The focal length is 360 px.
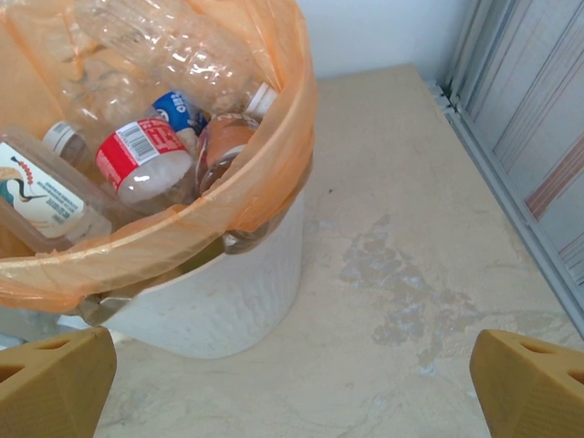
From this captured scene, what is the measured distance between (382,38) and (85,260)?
62.9cm

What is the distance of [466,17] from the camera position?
56.3 centimetres

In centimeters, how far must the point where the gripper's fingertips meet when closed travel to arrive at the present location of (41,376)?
5.5

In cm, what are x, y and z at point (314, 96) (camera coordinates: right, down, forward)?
(1.4, -6.9, 20.4)

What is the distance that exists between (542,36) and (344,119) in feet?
0.923

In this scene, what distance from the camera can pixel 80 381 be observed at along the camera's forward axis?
0.082 m

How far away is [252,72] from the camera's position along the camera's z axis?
300 mm

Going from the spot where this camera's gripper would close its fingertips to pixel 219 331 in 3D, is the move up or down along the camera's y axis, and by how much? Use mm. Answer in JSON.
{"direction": "down", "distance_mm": 64}

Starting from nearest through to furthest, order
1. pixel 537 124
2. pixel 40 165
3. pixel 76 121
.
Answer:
pixel 40 165
pixel 76 121
pixel 537 124

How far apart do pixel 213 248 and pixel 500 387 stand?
13.9cm

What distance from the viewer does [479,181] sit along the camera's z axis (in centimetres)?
51.2

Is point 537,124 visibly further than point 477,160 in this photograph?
No

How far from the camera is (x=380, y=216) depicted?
494mm

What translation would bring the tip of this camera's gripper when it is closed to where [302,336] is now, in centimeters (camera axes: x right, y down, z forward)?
(1.4, 10.4, 32.2)

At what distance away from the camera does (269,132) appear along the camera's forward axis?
0.177m

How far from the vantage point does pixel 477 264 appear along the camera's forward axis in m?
0.446

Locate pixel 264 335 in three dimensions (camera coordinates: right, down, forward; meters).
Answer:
(-0.029, 0.133, 0.404)

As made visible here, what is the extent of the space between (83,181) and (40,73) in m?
0.125

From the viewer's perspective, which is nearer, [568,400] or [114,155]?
[568,400]

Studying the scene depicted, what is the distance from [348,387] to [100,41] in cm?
41.3

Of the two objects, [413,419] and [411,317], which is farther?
[411,317]

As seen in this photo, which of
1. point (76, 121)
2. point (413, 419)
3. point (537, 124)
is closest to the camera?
point (76, 121)

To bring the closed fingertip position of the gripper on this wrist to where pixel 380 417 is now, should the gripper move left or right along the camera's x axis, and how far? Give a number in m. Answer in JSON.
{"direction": "right", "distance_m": 0.093}

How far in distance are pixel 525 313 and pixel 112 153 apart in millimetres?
452

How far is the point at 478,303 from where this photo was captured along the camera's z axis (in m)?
0.420

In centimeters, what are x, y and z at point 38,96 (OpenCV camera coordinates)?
(-21.5, -10.3, 30.5)

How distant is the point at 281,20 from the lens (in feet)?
0.801
